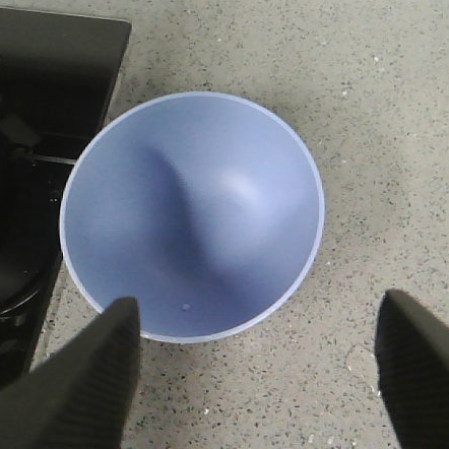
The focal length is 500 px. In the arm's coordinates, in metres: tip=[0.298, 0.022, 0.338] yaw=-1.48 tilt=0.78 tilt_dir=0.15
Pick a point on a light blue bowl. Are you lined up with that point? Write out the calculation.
Light blue bowl: at (192, 212)
Where the gripper would land if lowered vertically: (288, 384)
Error right in the image ≈ -0.061 m
Error up in the image ≈ 0.113 m
Image right, in the arm's axes = (cos(yaw), sin(yaw)) = (cos(-1.48), sin(-1.48)) = (0.091, -0.996)
Image up, in the arm's axes = (-sin(yaw), cos(yaw)) = (0.996, 0.091)
Move = error right × image right + error up × image up = -0.061 × (0.091, -0.996) + 0.113 × (0.996, 0.091) = (0.107, 0.071) m
Goal = tip + move = (0.298, 0.022) + (0.107, 0.071) = (0.405, 0.093) m
Length of the move = √(0.107² + 0.071²) = 0.128 m
Lined up (within 0.02 m)? 0.128 ≥ 0.02, so no
